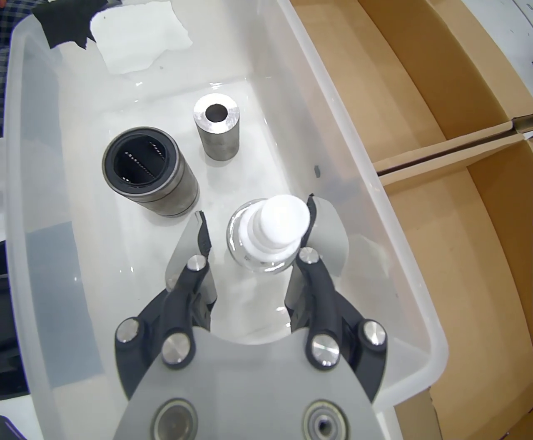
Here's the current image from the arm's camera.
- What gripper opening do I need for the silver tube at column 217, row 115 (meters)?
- About 0.034 m.
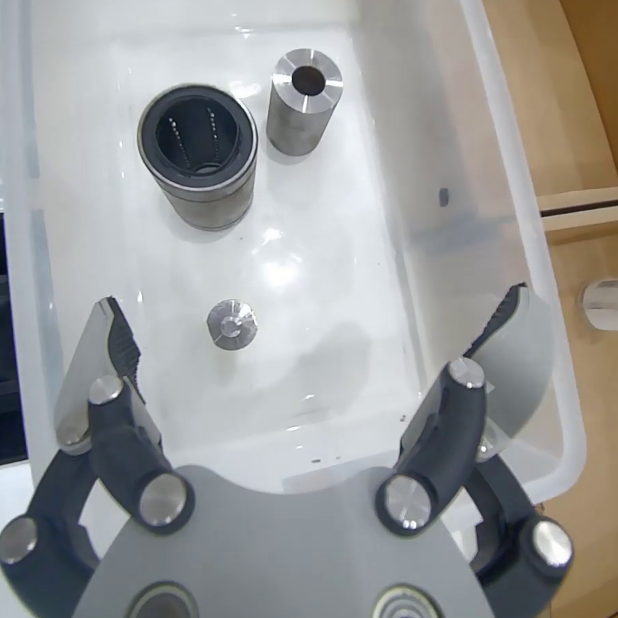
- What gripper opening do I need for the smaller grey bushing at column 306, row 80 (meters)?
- About 0.035 m.
